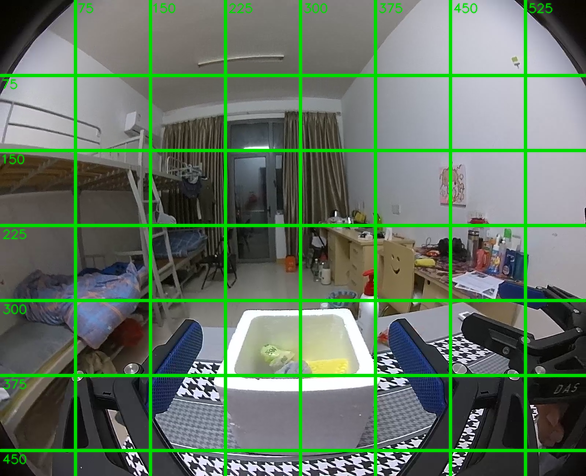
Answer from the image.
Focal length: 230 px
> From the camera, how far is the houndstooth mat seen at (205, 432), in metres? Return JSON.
{"estimate_m": 0.26}
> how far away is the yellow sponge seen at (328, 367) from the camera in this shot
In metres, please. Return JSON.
{"estimate_m": 0.29}
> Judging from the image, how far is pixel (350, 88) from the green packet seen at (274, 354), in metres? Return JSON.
{"estimate_m": 4.10}
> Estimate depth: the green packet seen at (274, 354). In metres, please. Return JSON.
{"estimate_m": 0.33}
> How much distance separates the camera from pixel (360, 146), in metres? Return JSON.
{"estimate_m": 3.05}
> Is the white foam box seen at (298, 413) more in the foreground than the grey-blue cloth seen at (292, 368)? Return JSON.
{"estimate": true}
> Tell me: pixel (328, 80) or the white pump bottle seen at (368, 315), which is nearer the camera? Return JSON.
{"estimate": "white pump bottle seen at (368, 315)"}
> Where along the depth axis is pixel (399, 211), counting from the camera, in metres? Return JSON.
{"estimate_m": 2.23}
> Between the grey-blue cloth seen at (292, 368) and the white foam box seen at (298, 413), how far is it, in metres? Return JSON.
{"estimate_m": 0.11}
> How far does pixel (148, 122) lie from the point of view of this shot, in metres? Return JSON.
{"estimate_m": 2.78}
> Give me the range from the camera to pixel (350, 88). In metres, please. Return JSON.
{"estimate_m": 2.98}
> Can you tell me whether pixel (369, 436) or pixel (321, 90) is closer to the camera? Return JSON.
{"estimate": "pixel (369, 436)"}
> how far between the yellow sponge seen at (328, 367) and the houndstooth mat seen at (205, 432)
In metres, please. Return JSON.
{"estimate_m": 0.23}
